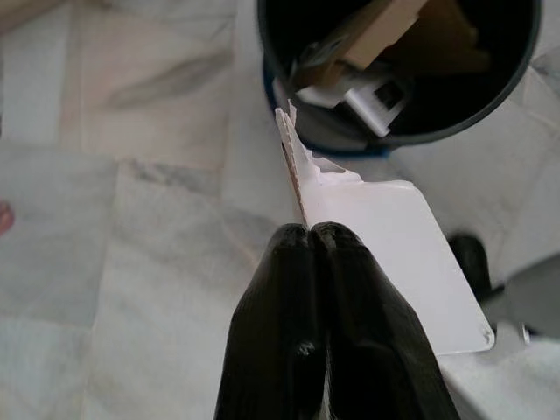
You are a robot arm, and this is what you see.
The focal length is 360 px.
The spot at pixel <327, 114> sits 39 cm from the camera.
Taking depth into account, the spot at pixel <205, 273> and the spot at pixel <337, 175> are 51 cm apart.
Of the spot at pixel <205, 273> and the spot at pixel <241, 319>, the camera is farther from the spot at pixel <205, 273>.
